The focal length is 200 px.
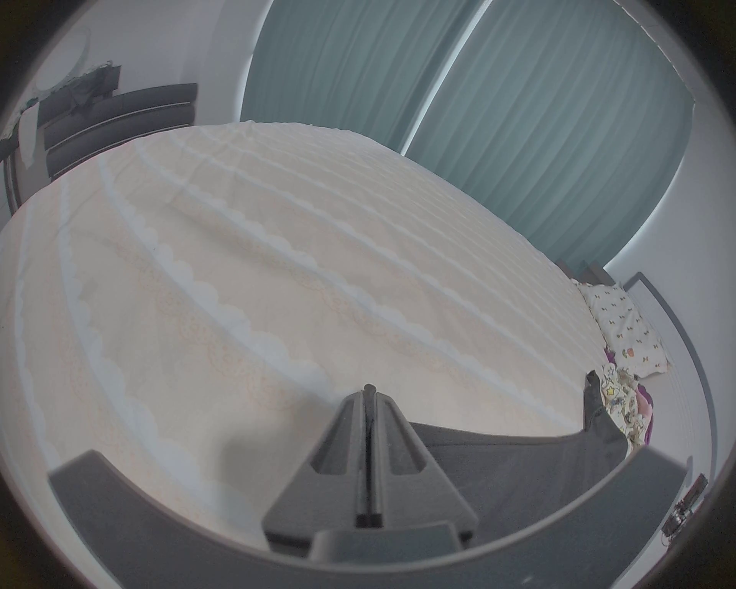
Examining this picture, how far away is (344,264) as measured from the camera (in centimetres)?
17.5

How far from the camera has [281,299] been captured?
0.422 feet

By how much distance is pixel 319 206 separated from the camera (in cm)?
22.5

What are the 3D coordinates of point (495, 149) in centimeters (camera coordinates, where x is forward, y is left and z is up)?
(92.0, -78.6, 89.3)

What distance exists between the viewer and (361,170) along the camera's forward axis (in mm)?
395

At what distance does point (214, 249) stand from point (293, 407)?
130 millimetres

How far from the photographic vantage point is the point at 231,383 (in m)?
0.085

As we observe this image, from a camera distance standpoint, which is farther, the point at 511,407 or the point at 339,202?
the point at 339,202

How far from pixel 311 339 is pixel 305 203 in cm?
17.1

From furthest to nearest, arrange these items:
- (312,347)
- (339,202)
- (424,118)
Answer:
1. (424,118)
2. (339,202)
3. (312,347)

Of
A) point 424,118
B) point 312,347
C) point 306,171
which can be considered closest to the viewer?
point 312,347

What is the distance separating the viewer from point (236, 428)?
73 mm

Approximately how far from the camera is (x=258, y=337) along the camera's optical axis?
0.107 metres

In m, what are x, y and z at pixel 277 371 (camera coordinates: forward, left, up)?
(0.100, 0.050, -0.042)

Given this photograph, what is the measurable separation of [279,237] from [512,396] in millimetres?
266

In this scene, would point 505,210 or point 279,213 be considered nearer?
point 279,213

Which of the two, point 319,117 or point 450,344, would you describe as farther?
point 319,117

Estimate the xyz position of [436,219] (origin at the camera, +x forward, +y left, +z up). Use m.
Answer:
(0.364, -0.134, 0.146)

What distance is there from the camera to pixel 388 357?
13.3 cm

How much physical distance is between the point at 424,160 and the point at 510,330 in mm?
1307

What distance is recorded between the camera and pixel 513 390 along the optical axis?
157 millimetres

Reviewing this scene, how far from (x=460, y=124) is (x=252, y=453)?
1520 millimetres

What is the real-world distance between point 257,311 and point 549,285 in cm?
76.1
